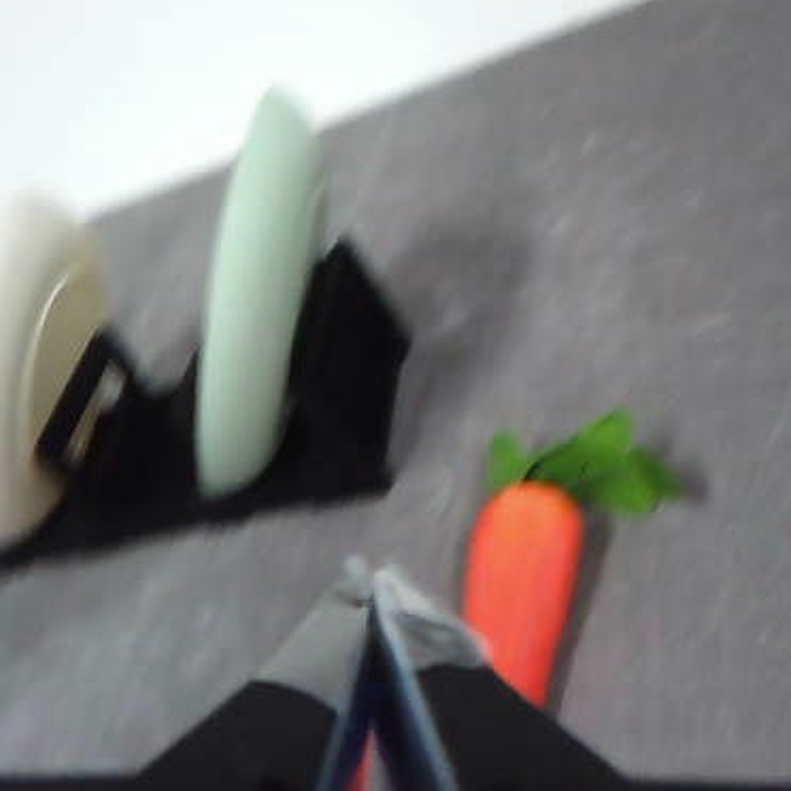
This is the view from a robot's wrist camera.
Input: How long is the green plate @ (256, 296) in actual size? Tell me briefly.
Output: In real life, the green plate @ (256, 296) is about 17.5 cm long.
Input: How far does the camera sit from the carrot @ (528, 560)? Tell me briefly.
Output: The carrot @ (528, 560) is at a depth of 35.4 cm.
